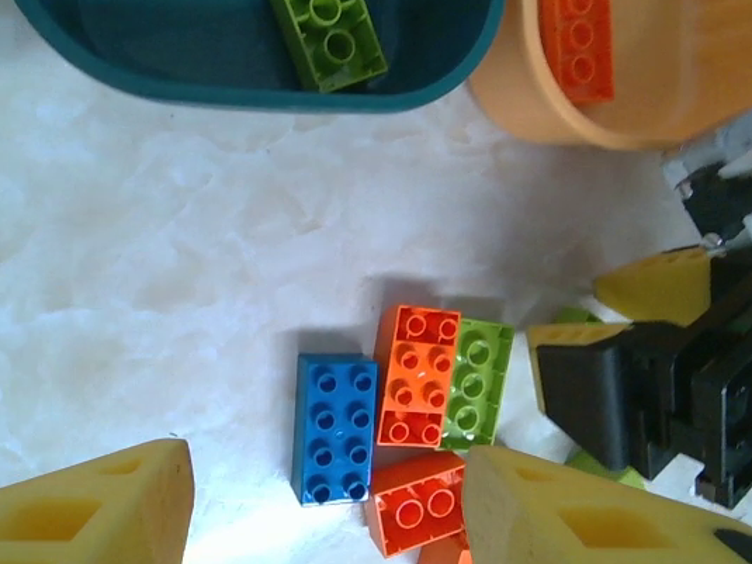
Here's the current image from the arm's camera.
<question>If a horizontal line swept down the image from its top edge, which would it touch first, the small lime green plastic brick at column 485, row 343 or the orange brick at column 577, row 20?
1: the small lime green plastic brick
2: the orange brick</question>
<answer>2</answer>
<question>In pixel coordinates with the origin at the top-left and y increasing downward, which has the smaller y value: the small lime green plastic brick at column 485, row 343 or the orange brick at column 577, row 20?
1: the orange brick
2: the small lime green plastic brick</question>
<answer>1</answer>
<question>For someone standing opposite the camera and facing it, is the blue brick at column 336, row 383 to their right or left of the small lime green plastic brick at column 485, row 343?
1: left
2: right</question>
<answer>2</answer>
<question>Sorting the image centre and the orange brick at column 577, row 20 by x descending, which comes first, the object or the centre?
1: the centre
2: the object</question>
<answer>2</answer>
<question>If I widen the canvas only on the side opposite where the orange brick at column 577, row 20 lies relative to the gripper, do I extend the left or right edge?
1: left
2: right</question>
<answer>1</answer>
